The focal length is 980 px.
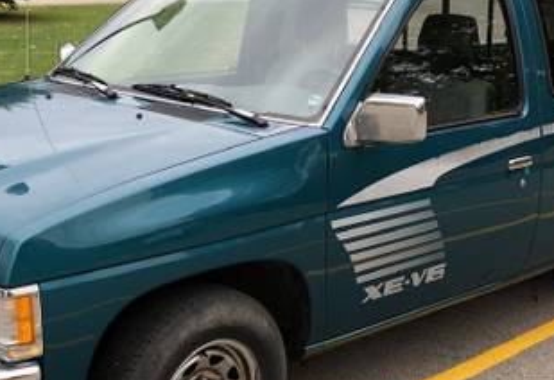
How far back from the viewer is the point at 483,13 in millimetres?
4368

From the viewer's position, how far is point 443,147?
13.1 feet

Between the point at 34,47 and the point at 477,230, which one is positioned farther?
the point at 34,47

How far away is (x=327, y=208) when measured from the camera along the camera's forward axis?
3551mm

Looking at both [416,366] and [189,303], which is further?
[416,366]

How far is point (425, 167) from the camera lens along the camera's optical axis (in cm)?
390

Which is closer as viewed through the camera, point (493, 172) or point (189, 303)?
point (189, 303)

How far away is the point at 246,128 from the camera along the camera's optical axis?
357 cm

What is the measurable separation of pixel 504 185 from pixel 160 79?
5.09 ft

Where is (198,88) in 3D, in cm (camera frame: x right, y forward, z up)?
(-32, 399, 41)

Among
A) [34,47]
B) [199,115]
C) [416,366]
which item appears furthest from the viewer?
[34,47]

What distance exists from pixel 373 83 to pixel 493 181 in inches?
31.8

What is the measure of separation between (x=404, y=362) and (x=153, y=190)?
2110mm

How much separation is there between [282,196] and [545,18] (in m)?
1.93

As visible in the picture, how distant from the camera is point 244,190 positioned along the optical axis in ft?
10.8

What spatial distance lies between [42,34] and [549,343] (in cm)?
1781

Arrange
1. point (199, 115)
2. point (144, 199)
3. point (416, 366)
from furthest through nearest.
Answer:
point (416, 366), point (199, 115), point (144, 199)

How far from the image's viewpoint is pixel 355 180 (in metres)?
3.64

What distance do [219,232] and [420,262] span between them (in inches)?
42.3

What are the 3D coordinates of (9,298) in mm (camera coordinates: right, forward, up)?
(-759, 2782, -308)

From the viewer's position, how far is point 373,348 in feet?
16.0

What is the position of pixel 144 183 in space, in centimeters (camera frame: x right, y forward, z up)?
(-42, 308, 2)

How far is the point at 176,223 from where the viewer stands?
3.09 metres
